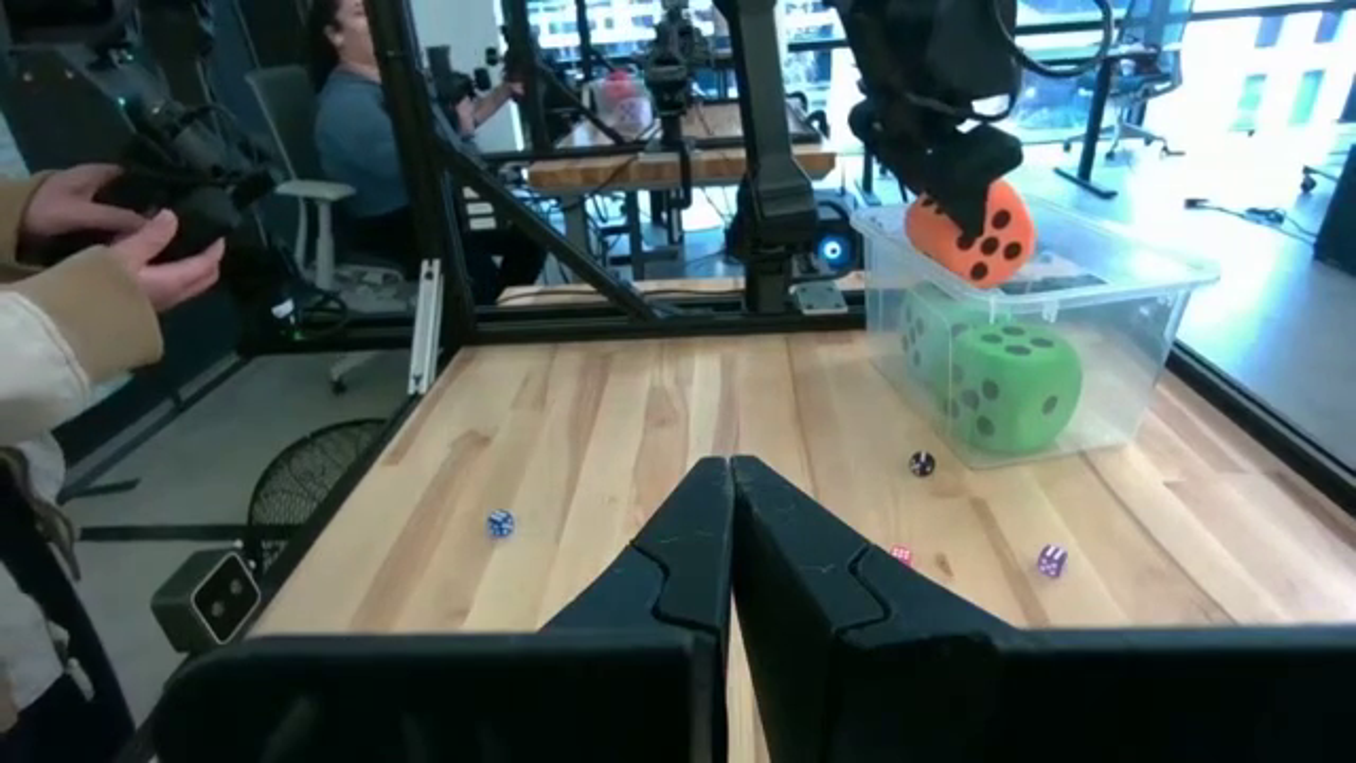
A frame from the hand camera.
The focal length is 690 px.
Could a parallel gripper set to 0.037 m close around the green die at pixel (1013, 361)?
Nope
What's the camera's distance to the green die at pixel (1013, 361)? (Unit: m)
I'd estimate 0.483 m.
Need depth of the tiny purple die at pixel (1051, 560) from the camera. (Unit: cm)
Depth: 43.0 cm.
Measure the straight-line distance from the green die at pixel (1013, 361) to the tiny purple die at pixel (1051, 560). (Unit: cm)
About 13.6 cm.
